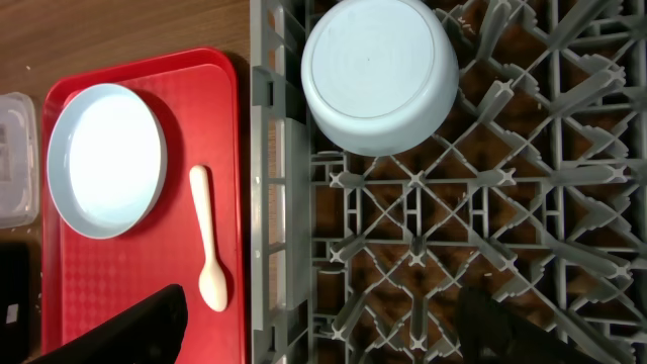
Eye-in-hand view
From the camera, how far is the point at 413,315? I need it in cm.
26.3 cm.

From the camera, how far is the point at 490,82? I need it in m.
0.270 m.

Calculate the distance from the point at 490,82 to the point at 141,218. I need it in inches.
15.1 in.

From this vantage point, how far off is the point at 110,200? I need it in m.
0.401 m.

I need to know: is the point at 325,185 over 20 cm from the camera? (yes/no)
Yes.

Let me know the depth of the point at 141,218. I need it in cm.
37.5 cm.

